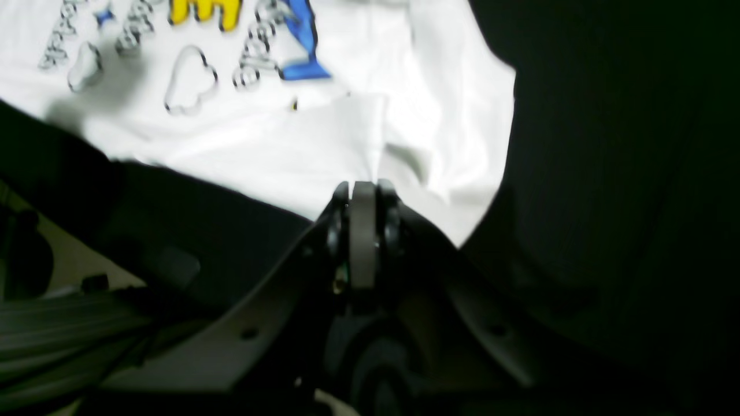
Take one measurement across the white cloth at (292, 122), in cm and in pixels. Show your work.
Actual size ≈ 39.1 cm
Opposite edges: (48, 122), (510, 122)
Apparent size = 510 − 48 = 462 px
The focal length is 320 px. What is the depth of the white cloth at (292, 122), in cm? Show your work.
Depth = focal length × actual size ÷ apparent size = 320 × 39.1 ÷ 462 = 27.1 cm
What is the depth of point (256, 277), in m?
0.257
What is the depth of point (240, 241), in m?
0.261
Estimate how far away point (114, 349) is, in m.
0.287
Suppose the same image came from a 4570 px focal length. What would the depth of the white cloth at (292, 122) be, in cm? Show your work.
Depth = focal length × actual size ÷ apparent size = 4570 × 39.1 ÷ 462 = 386.8 cm
